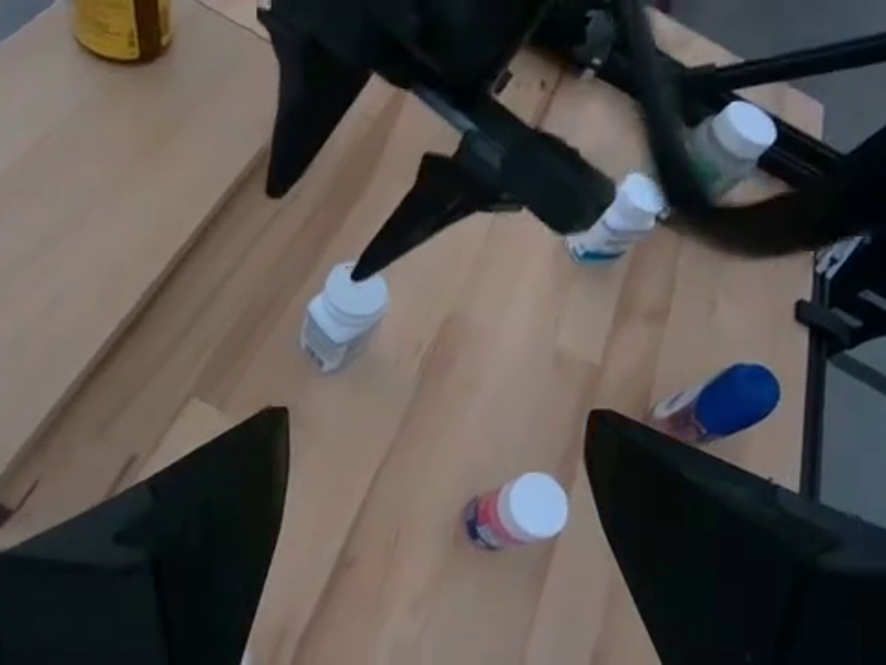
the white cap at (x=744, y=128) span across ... 5.2 centimetres
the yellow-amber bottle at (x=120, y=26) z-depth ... 42.0 centimetres
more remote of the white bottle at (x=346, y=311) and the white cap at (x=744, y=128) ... the white cap
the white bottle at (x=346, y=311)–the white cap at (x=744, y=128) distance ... 41.0 centimetres
